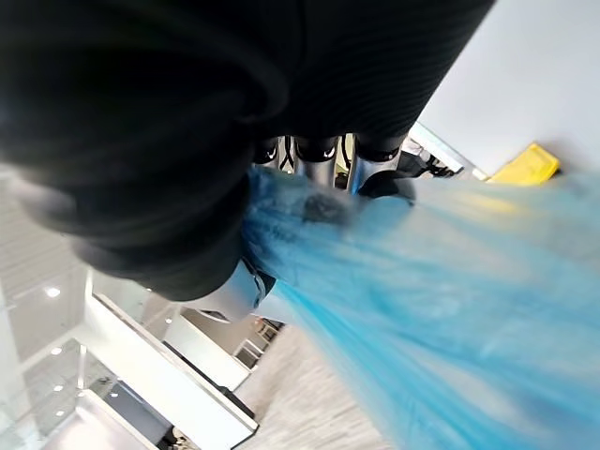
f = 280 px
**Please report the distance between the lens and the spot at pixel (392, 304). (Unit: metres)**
Depth: 0.087 metres.

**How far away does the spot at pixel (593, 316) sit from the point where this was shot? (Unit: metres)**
The depth is 0.072 metres.

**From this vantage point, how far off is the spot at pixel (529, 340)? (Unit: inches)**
Its depth is about 2.6 inches.

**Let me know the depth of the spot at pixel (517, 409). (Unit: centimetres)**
It's roughly 7.0 centimetres from the lens.

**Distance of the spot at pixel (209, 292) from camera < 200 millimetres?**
Yes

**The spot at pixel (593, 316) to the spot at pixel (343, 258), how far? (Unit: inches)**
Best guess: 2.6 inches.

